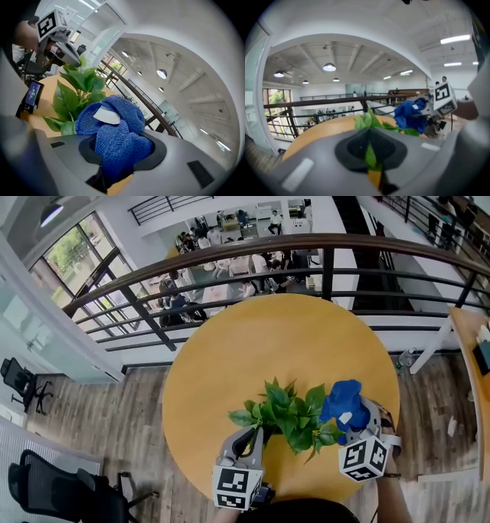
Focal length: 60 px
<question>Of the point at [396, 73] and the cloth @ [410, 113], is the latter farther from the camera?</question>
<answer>no</answer>
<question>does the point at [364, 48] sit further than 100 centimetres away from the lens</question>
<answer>yes</answer>
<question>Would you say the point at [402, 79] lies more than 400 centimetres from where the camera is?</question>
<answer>yes</answer>
